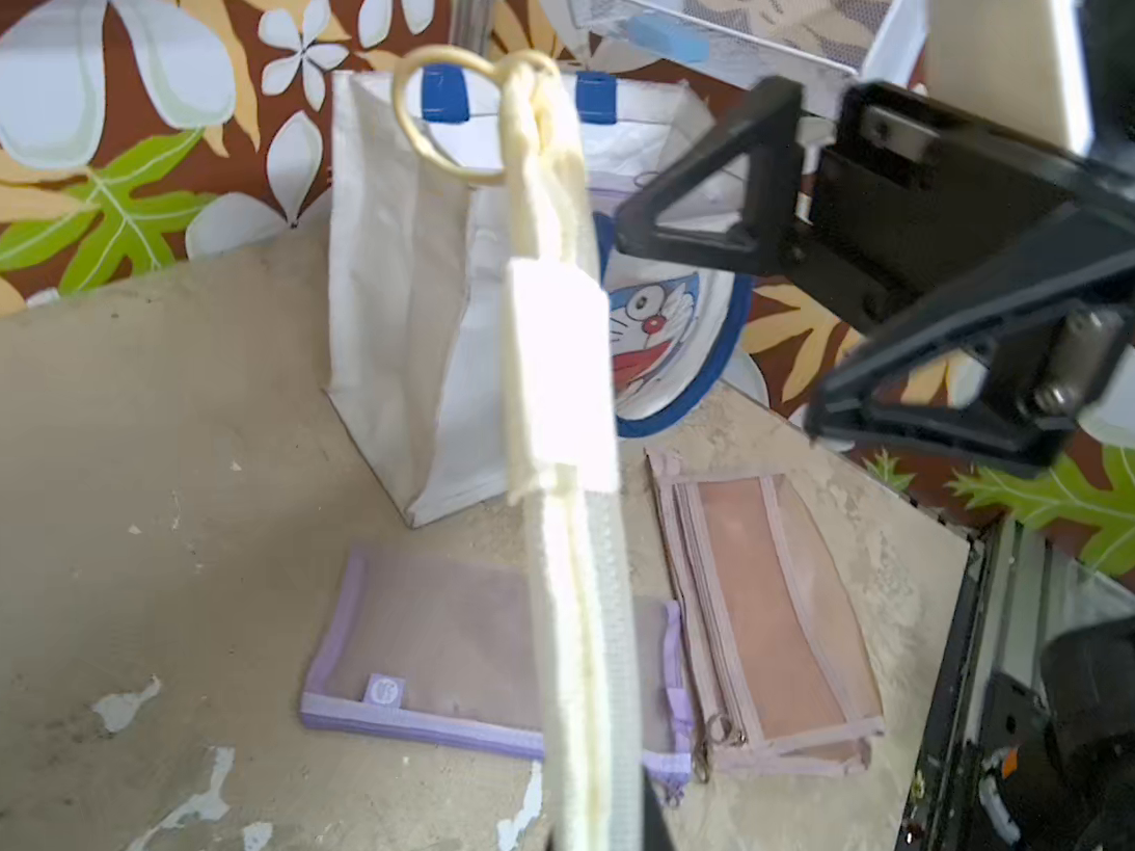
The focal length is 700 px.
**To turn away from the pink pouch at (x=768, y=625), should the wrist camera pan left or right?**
left

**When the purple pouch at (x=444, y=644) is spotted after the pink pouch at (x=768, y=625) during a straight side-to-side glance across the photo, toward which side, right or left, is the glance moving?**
left

